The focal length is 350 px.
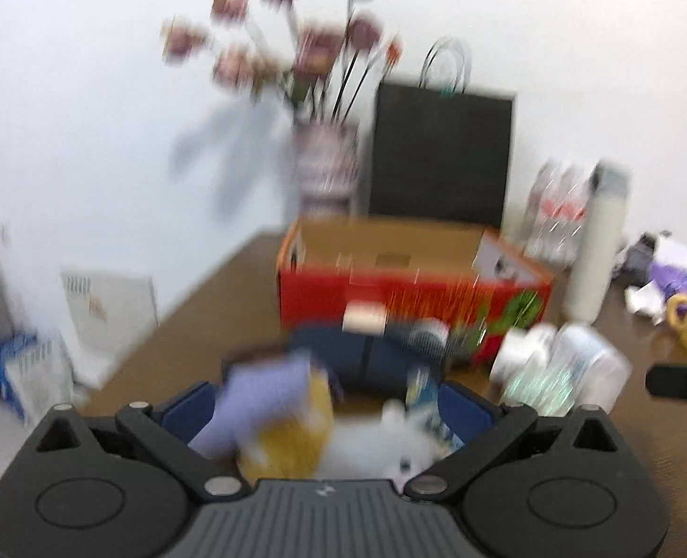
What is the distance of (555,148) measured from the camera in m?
0.64

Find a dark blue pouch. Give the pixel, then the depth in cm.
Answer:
[371, 354], 29.7 cm

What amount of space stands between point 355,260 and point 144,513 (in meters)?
0.56

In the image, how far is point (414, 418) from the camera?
256mm

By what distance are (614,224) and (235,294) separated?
0.53m

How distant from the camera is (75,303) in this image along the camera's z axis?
94.7 cm

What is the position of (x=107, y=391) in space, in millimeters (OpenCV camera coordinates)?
(-222, 104, 264)

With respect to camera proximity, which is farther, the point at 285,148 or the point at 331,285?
the point at 285,148

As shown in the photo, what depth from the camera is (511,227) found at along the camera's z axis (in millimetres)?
681

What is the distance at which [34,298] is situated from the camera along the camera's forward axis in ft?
3.22

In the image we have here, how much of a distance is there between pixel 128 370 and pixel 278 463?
21.7 cm

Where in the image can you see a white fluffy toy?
(380, 443)

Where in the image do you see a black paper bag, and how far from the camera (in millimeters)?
[442,156], 587 millimeters

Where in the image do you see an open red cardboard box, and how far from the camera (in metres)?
(409,283), 0.364 metres

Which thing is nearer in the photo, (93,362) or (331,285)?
(331,285)

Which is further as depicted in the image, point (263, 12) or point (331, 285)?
point (263, 12)

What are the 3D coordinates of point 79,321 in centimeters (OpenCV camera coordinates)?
(-92.4, 13.8, 97.8)

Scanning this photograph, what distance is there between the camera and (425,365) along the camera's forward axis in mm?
298

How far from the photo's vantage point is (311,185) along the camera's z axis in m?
0.61

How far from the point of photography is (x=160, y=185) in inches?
30.45

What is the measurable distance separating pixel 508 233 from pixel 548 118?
282 millimetres
